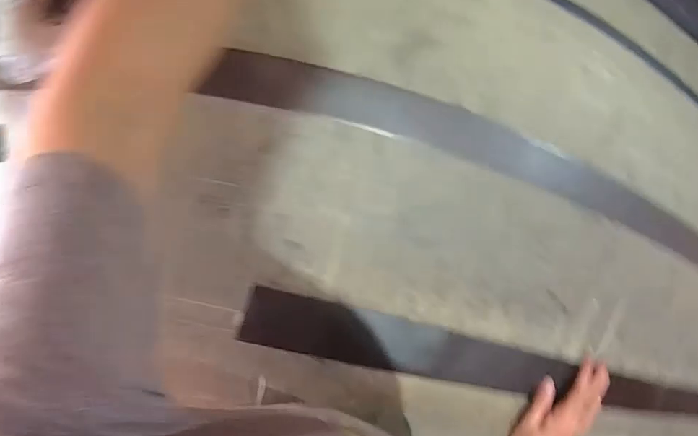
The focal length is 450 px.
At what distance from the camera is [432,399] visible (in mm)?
499

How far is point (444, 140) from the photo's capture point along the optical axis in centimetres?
42.6

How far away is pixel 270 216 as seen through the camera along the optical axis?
42.5cm

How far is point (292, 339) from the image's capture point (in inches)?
17.66

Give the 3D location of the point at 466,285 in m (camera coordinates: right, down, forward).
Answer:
(0.127, 0.068, 0.464)

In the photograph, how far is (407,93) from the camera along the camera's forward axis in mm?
413

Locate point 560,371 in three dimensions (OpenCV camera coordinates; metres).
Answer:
(0.281, 0.178, 0.502)

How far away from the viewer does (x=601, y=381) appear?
50.4 cm

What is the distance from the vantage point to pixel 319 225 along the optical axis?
1.409 feet

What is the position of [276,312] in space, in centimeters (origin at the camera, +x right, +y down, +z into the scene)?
(-7.4, 9.6, 44.0)

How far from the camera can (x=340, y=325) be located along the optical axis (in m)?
0.453

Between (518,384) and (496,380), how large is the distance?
0.109 feet

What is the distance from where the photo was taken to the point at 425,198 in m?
0.437
